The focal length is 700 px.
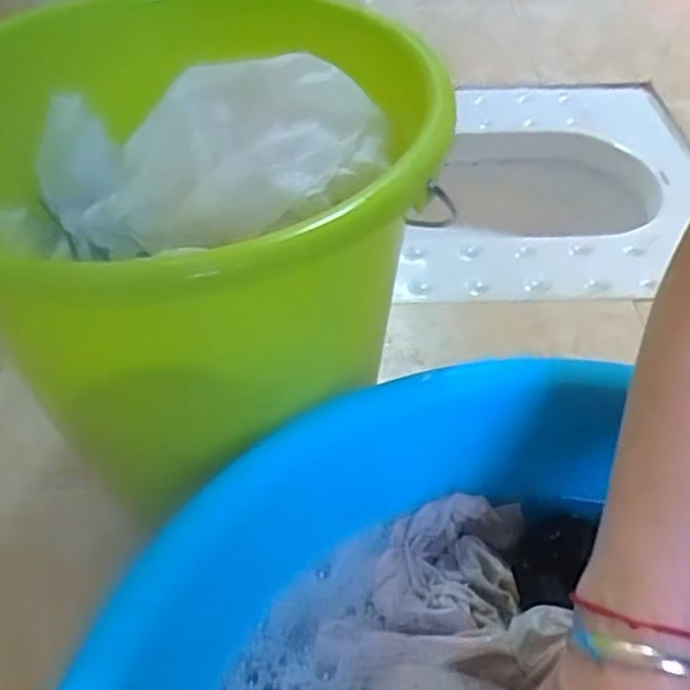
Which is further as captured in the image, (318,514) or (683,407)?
(318,514)

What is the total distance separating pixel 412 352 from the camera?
27.00 inches

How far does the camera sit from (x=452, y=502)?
450 mm

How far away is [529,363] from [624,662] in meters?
0.19

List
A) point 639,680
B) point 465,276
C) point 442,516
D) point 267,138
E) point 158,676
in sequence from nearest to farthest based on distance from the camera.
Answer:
1. point 639,680
2. point 158,676
3. point 267,138
4. point 442,516
5. point 465,276

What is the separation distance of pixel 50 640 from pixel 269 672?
0.18 meters

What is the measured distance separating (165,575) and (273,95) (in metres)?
0.28

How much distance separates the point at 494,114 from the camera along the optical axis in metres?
0.96

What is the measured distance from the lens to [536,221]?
1058 millimetres

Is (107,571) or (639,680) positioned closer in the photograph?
(639,680)

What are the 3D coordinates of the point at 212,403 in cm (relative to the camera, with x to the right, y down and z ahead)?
(-7.3, 3.2, 38.4)

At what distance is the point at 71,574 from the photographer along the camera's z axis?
508 mm

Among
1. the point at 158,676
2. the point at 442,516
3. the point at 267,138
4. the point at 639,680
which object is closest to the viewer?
the point at 639,680

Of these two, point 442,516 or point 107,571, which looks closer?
point 442,516

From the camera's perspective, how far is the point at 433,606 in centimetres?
41.5

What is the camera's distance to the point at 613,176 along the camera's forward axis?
1024 mm

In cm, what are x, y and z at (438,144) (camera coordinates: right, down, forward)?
(4.6, -9.8, 34.7)

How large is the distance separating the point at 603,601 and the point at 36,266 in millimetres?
272

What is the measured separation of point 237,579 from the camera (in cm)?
39.5

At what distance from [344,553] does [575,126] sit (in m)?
0.75

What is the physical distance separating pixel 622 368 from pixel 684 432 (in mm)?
148

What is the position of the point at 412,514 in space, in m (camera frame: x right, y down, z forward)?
(0.043, 0.109, 0.449)

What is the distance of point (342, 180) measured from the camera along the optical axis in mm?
419
